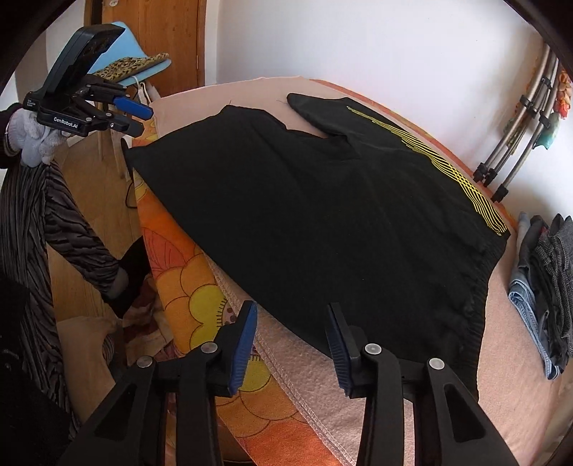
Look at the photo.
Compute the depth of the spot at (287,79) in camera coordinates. Approximately 543mm
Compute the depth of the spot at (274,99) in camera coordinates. Approximately 394mm
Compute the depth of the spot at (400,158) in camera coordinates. Approximately 277mm
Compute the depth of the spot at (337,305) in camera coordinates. Approximately 107mm
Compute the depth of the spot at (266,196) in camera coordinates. Approximately 195mm
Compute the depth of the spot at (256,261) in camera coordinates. Approximately 161mm
